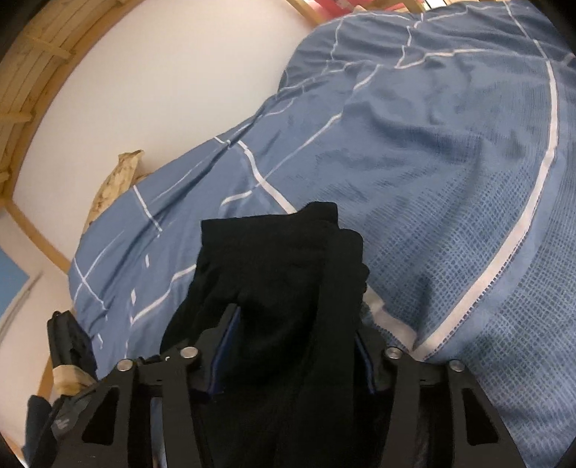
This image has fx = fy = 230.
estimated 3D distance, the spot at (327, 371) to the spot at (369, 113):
26.0cm
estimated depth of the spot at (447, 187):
10.6cm
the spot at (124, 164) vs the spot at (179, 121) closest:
the spot at (124, 164)
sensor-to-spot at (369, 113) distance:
22.9cm
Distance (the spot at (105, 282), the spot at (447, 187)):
81.4cm
